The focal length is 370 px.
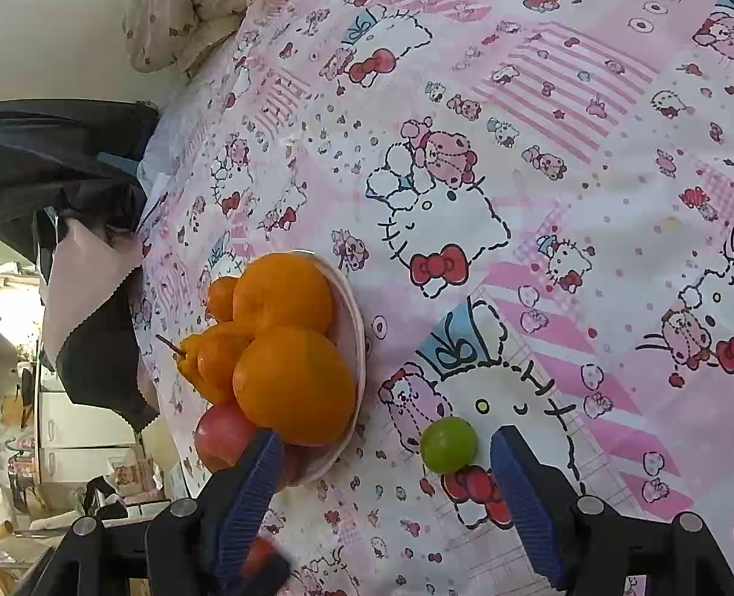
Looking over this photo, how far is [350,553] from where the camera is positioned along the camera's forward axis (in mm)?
237

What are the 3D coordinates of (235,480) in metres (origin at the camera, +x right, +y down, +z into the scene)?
(-0.035, 0.047, 0.085)

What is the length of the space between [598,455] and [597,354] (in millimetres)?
51

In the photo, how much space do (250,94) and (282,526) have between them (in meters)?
0.568

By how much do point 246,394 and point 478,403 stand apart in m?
0.141

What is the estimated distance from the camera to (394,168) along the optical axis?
27.8 centimetres

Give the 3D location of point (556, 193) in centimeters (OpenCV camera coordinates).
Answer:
(10.4, -6.1, 18.4)

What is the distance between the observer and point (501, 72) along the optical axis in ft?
0.690

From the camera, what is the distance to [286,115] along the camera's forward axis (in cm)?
40.8

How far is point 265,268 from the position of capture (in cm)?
27.2

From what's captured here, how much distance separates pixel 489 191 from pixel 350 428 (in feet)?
0.578

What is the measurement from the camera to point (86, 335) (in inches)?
19.43

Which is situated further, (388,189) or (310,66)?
(310,66)

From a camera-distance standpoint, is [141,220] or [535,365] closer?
[535,365]

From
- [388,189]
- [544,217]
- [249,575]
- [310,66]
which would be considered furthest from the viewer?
[310,66]

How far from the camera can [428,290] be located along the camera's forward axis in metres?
0.239

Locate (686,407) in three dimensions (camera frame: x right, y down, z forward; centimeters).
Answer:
(14.5, 4.6, 11.7)

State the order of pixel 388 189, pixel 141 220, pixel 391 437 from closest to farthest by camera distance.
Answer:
1. pixel 391 437
2. pixel 388 189
3. pixel 141 220

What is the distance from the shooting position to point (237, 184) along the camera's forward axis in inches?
18.43

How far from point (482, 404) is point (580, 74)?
212 millimetres

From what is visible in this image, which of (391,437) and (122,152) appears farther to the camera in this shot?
(122,152)

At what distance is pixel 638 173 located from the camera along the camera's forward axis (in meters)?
0.147

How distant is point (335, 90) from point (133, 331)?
0.527 metres
